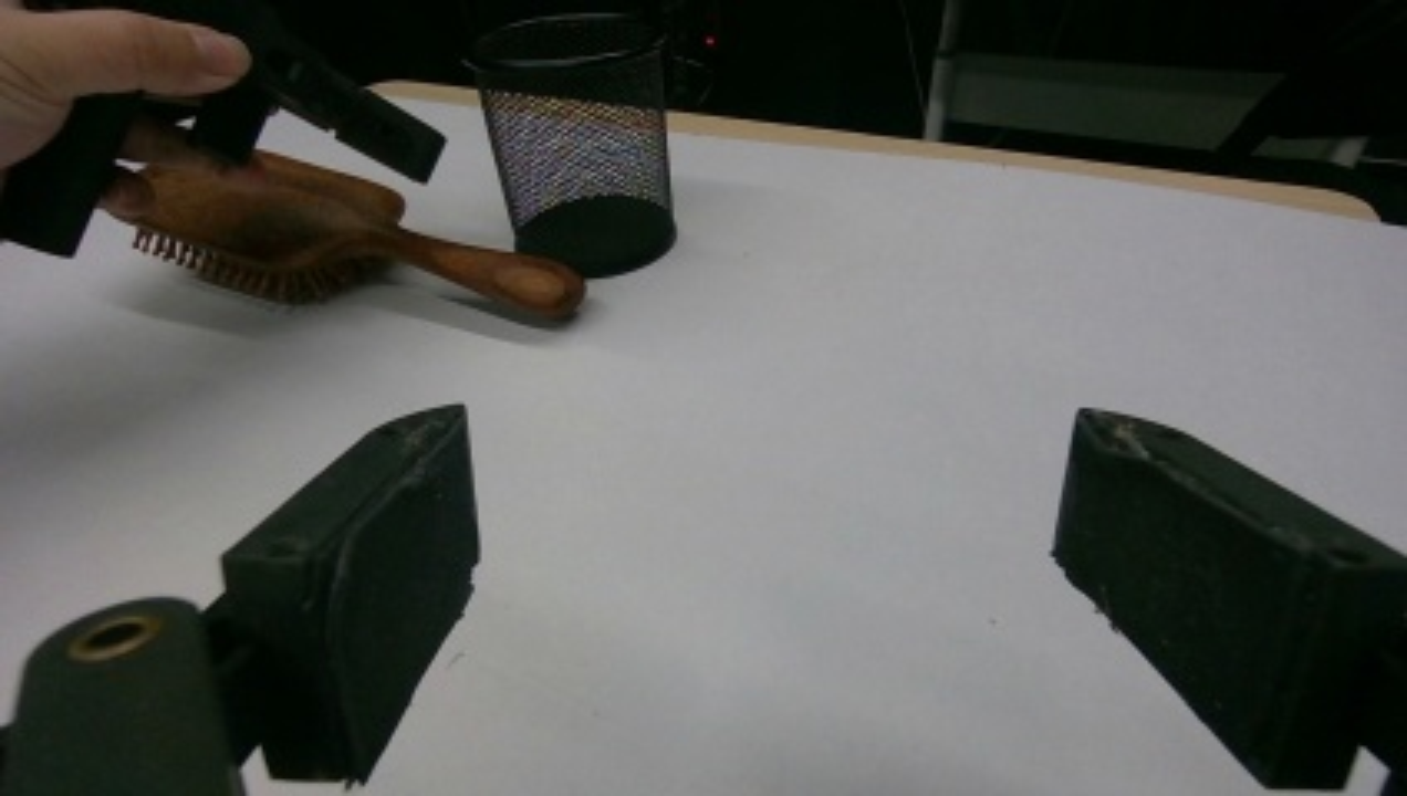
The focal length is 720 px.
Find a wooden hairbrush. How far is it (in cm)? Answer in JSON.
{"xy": [287, 233], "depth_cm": 32.2}
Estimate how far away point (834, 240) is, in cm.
36.0
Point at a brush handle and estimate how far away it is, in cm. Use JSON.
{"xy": [525, 280], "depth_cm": 29.9}
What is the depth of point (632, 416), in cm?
26.3
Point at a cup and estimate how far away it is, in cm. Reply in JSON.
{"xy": [569, 71], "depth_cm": 28.3}
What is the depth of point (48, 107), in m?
0.23
